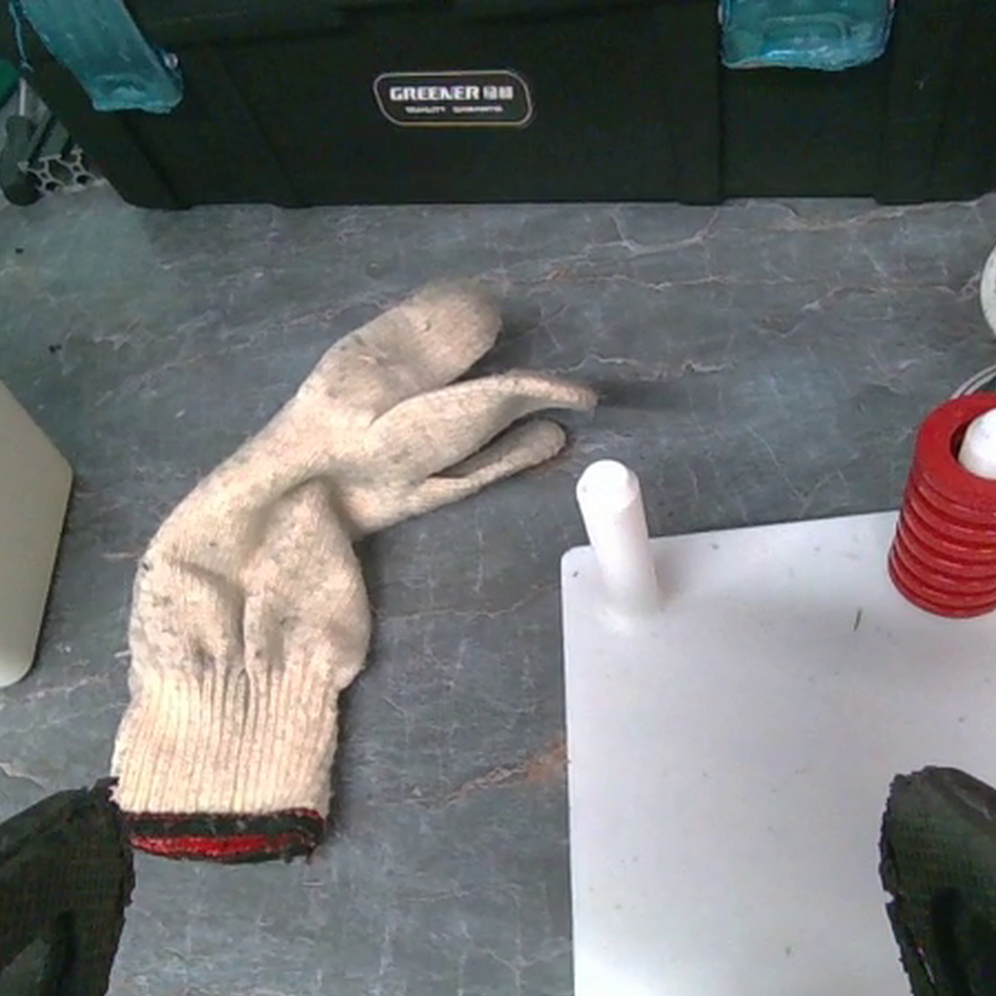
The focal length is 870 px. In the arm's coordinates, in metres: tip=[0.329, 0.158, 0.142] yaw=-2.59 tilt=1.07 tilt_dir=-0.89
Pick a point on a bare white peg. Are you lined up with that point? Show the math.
Bare white peg: pixel (608, 493)
Where the gripper would land if lowered straight down: (603, 960)
Gap right in the picture ~ 0.014 m
Gap up in the picture ~ 0.082 m
Picture right, in the arm's axes = (cos(yaw), sin(yaw)) = (cos(-2.59), sin(-2.59)) = (-0.852, -0.524)
Picture up, in the arm's axes = (-sin(yaw), cos(yaw)) = (0.524, -0.852)
Move = gap right * picture right + gap up * picture up = 0.014 * (-0.852, -0.524) + 0.082 * (0.524, -0.852) = (0.031, -0.077) m
Target = tip + move = (0.329, 0.158) + (0.031, -0.077) = (0.360, 0.081) m
Length of the move = sqrt(0.031**2 + (-0.077)**2) = 0.083 m
Lined up (within 0.02 m)? 0.083 >= 0.02, so no
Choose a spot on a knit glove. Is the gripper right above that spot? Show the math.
Knit glove: pixel (249, 622)
Where the gripper would land if lowered straight down: (603, 960)
Gap right in the picture ~ -0.095 m
Gap up in the picture ~ 0.089 m
Picture right, in the arm's axes = (cos(yaw), sin(yaw)) = (cos(-2.59), sin(-2.59)) = (-0.852, -0.524)
Picture up, in the arm's axes = (-sin(yaw), cos(yaw)) = (0.524, -0.852)
Move = gap right * picture right + gap up * picture up = -0.095 * (-0.852, -0.524) + 0.089 * (0.524, -0.852) = (0.128, -0.026) m
Target = tip + move = (0.329, 0.158) + (0.128, -0.026) = (0.457, 0.132) m
Length of the move = sqrt(0.128**2 + (-0.026)**2) = 0.131 m
Lined up (within 0.02 m)? 0.131 >= 0.02, so no
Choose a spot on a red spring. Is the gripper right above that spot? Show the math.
Red spring: pixel (970, 531)
Where the gripper would land if lowered straight down: (603, 960)
Gap right in the picture ~ 0.088 m
Gap up in the picture ~ 0.074 m
Picture right, in the arm's axes = (cos(yaw), sin(yaw)) = (cos(-2.59), sin(-2.59)) = (-0.852, -0.524)
Picture up, in the arm's axes = (-sin(yaw), cos(yaw)) = (0.524, -0.852)
Move = gap right * picture right + gap up * picture up = 0.088 * (-0.852, -0.524) + 0.074 * (0.524, -0.852) = (-0.036, -0.109) m
Target = tip + move = (0.329, 0.158) + (-0.036, -0.109) = (0.293, 0.049) m
Length of the move = sqrt((-0.036)**2 + (-0.109)**2) = 0.115 m
Lined up (within 0.02 m)? 0.115 >= 0.02, so no
